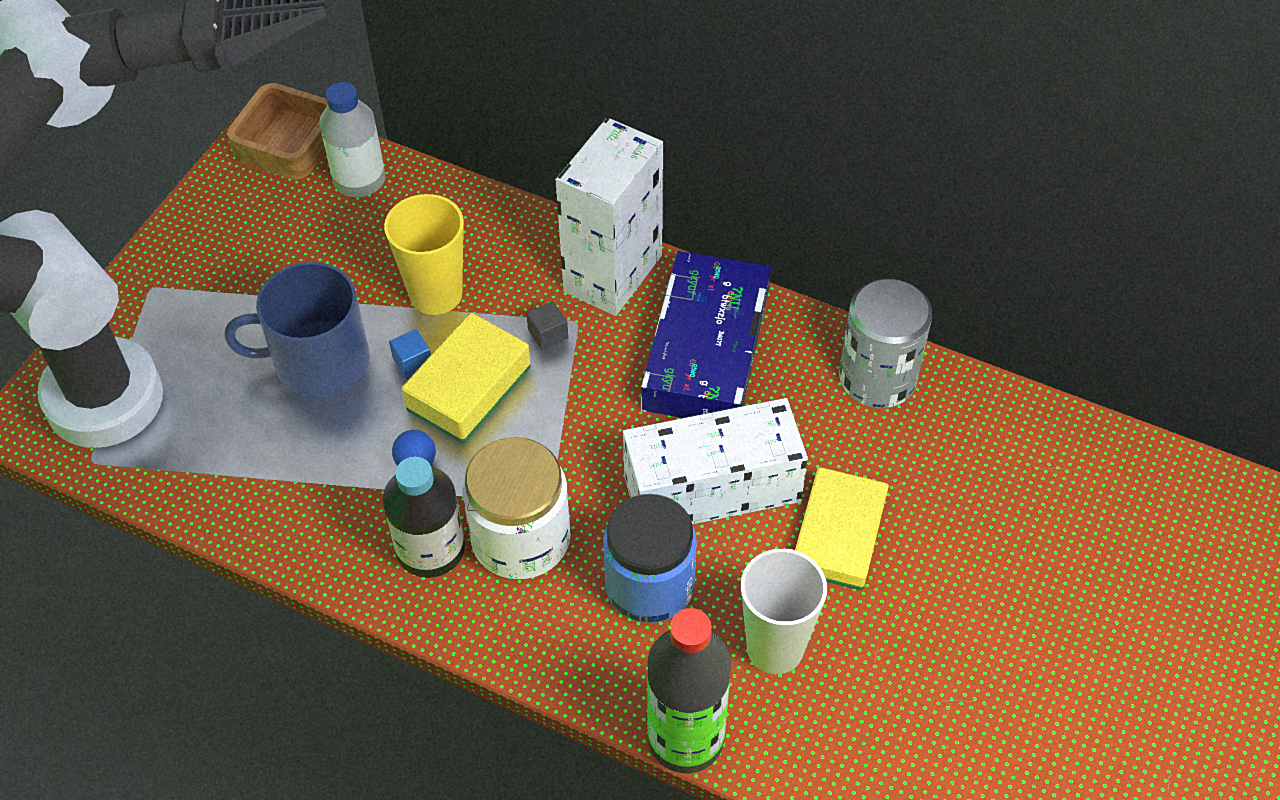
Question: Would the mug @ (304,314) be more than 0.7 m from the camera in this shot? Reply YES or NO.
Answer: YES

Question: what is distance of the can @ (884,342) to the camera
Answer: Approximately 1.5 m

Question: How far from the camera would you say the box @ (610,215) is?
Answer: Approximately 1.5 m

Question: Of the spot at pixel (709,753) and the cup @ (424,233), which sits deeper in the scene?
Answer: The cup @ (424,233)

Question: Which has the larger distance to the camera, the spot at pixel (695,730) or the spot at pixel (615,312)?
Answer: The spot at pixel (615,312)

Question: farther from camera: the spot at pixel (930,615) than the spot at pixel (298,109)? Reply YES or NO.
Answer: NO

